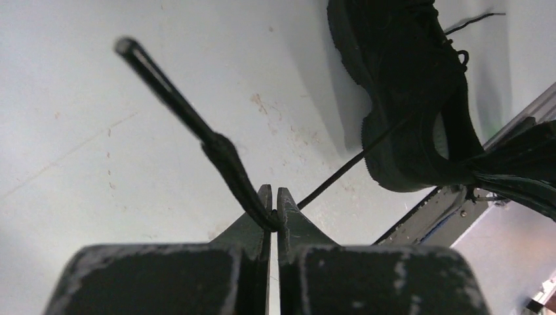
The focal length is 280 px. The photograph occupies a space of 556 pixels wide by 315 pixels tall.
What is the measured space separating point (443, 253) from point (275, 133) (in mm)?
279

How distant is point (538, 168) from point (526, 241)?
0.565 meters

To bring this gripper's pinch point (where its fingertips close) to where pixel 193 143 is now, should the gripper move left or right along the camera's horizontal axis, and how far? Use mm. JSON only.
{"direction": "left", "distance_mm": 82}

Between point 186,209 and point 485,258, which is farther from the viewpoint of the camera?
point 485,258

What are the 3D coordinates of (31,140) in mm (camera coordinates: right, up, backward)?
(-194, 14, -218)

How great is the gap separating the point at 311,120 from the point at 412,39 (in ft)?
0.424

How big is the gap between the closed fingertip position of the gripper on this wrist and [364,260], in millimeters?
117

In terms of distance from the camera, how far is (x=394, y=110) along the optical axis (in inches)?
11.22

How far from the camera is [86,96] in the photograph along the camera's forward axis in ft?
0.749

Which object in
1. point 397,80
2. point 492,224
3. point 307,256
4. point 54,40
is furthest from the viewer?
point 492,224

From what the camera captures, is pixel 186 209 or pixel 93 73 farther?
pixel 186 209

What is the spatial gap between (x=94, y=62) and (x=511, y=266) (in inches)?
32.85

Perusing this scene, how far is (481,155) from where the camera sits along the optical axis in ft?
0.870

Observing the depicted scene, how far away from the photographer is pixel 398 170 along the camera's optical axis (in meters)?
0.298

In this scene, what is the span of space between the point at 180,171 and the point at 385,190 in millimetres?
281

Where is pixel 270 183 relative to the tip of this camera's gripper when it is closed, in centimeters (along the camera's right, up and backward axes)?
(-0.8, -1.1, -16.9)

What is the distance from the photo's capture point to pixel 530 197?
21.9 cm

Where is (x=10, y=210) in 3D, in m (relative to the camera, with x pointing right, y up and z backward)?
(-0.213, -0.042, -0.221)

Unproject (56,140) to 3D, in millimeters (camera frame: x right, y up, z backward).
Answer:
(-180, 14, -225)

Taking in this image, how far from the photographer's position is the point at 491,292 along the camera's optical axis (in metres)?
0.604

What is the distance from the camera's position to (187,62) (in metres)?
0.256

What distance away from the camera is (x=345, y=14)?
0.287m

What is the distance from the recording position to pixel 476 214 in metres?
0.510

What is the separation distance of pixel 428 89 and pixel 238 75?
18.4cm

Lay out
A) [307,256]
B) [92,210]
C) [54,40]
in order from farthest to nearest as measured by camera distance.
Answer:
[92,210] > [54,40] > [307,256]

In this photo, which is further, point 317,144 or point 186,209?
point 317,144

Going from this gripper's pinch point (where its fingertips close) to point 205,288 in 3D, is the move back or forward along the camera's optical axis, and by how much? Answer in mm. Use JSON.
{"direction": "back", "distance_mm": 118}
